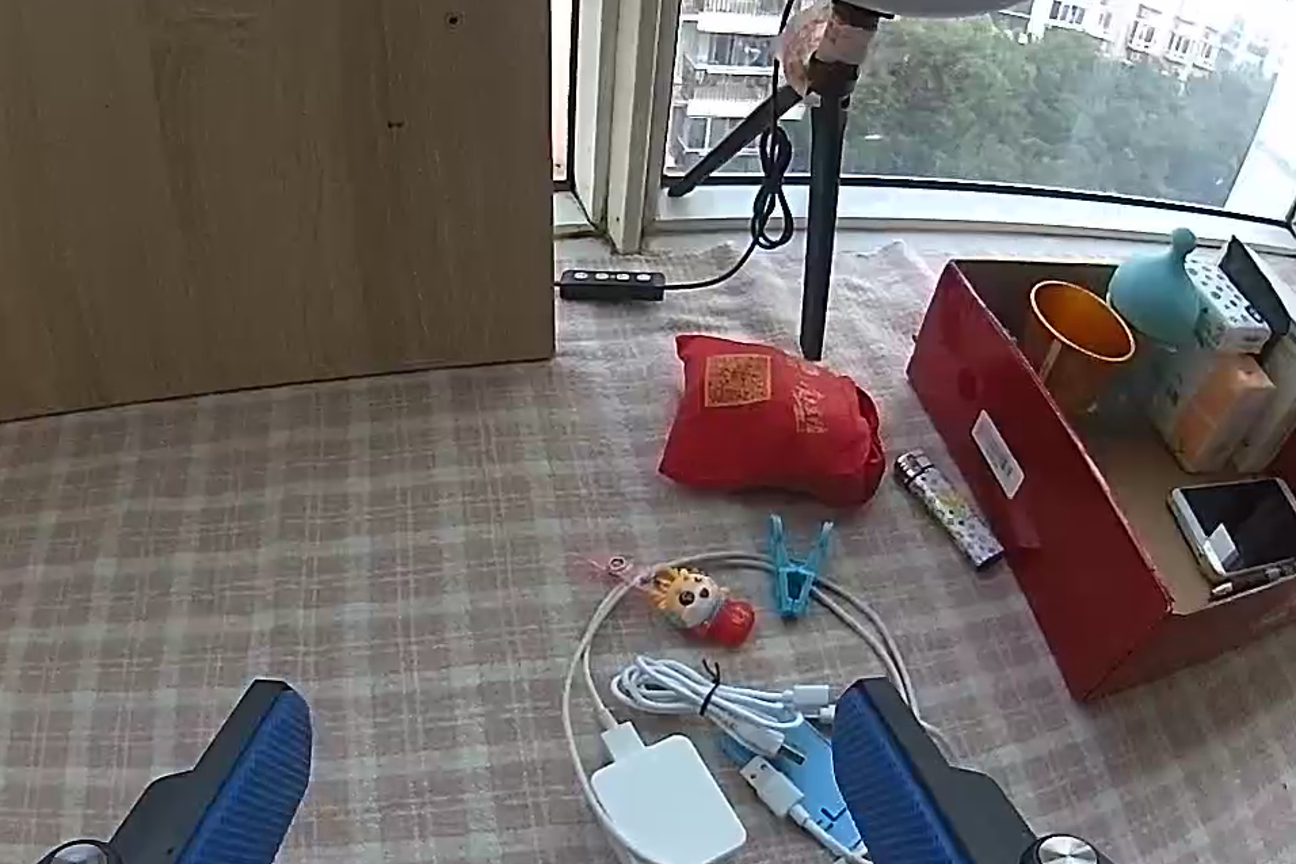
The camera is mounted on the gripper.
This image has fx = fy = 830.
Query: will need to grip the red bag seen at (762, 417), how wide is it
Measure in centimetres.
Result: 10.7 cm wide.
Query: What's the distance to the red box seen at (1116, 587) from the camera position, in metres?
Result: 0.323 m or so.
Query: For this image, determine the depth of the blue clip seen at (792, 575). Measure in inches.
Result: Its depth is about 15.4 in.
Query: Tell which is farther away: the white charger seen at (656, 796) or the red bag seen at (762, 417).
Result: The red bag is further.
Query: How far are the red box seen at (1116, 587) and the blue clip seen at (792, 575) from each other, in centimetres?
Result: I get 16.0 cm.
